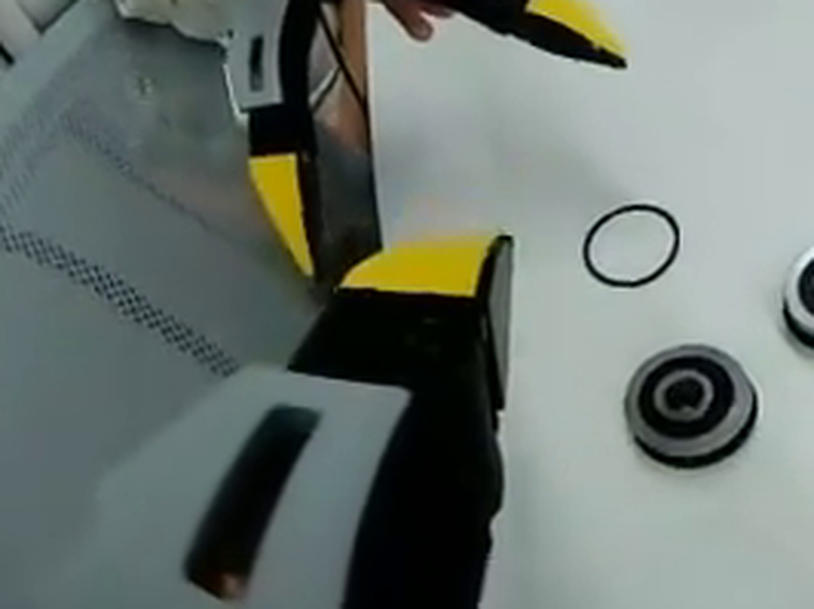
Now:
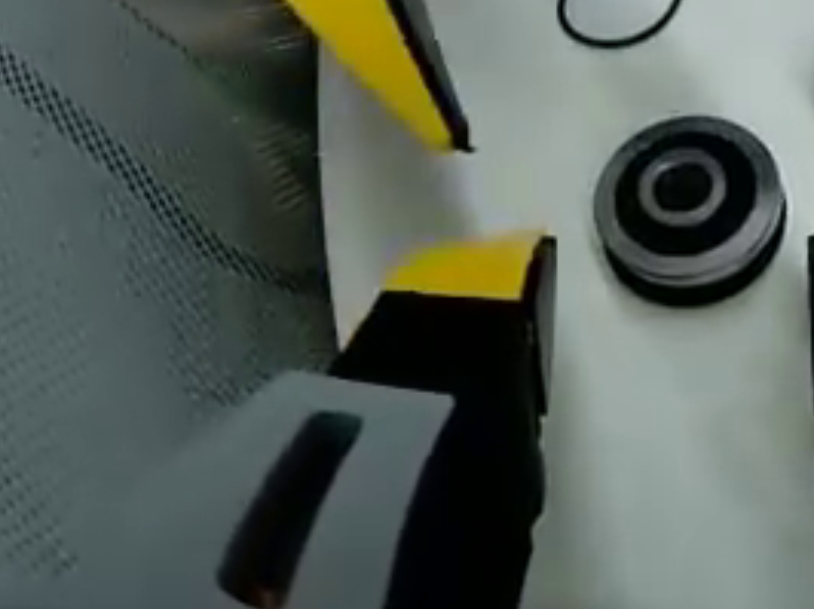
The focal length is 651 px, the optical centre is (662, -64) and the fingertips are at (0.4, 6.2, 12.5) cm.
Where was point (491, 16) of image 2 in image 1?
[529, 256]
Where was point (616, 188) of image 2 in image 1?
[638, 396]
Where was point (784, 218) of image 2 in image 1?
[756, 410]
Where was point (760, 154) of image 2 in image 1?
[737, 373]
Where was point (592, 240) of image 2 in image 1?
[623, 426]
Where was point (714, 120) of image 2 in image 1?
[705, 348]
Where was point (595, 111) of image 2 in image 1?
[618, 335]
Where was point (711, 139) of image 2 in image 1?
[703, 362]
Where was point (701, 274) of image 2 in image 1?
[701, 446]
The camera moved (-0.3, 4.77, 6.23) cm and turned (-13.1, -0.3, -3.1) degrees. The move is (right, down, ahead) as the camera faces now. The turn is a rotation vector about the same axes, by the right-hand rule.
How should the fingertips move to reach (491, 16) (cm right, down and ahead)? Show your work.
Match in image 1: (529, 256)
Lens distortion: too large to triangulate
Depth by eye ≈ 21.7 cm
Right of the camera ≈ -5.9 cm
Down from the camera ≈ 2.8 cm
From the fingertips = (right, down, depth) − fingertips = (-5.9, 2.8, 21.7) − (0.4, 6.2, 12.5) = (-6.3, -3.4, 9.2) cm
If I closed now, would that point be between the fingertips? no
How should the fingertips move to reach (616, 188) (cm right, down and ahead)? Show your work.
Match in image 1: (638, 396)
Lens distortion: too large to triangulate
Depth by eye ≈ 13.6 cm
Right of the camera ≈ -1.0 cm
Down from the camera ≈ 5.6 cm
From the fingertips = (right, down, depth) − fingertips = (-1.0, 5.6, 13.6) − (0.4, 6.2, 12.5) = (-1.4, -0.6, 1.1) cm
If I closed now, would that point be between the fingertips? maybe
